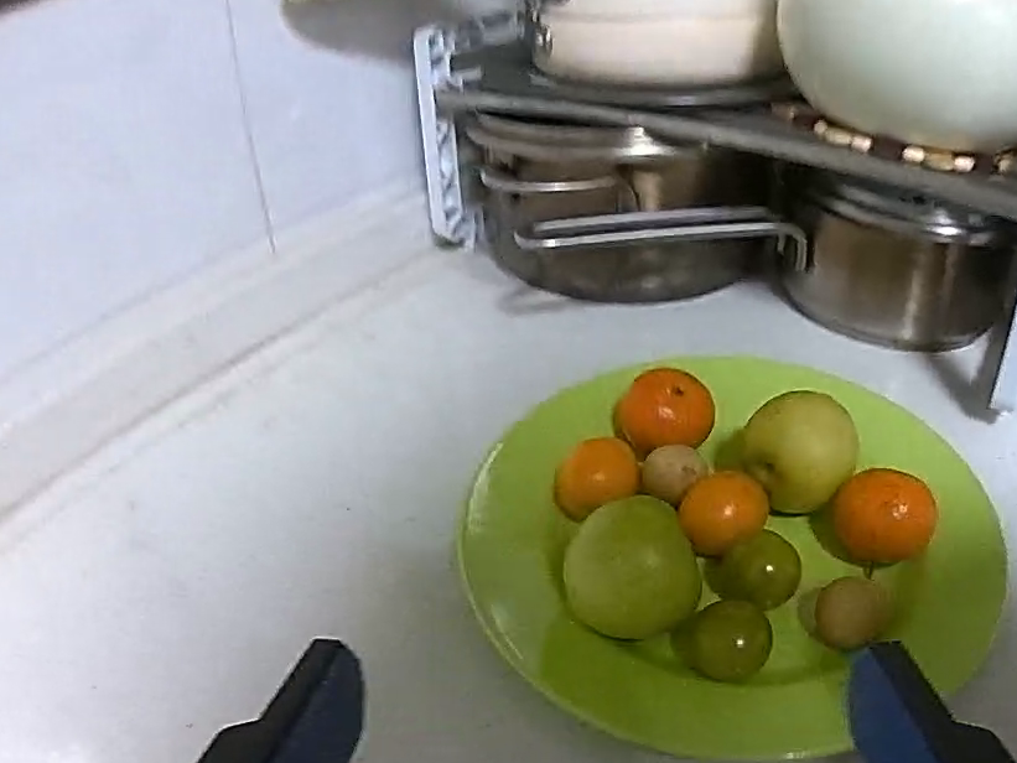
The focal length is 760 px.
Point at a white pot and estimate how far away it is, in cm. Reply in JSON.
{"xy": [920, 14], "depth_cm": 27.5}
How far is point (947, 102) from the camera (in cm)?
29.8
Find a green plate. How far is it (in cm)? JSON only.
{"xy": [631, 690], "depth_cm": 24.1}
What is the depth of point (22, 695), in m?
0.242
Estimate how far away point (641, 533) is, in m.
0.250
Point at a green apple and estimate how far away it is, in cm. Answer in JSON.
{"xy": [803, 444], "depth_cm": 29.4}
